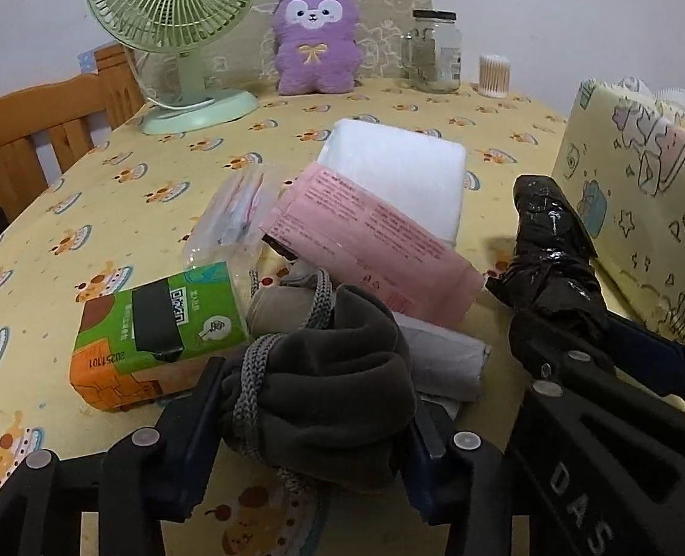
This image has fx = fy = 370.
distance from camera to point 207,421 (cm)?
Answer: Looks like 8.3 cm.
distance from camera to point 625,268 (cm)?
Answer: Looks like 16.2 cm.
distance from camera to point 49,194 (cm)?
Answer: Looks like 30.1 cm.
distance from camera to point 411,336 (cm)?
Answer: Looks like 12.9 cm.
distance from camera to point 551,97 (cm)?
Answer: Looks like 66.4 cm.
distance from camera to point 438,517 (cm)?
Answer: Looks like 6.5 cm.
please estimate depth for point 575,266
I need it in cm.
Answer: About 13.3 cm.
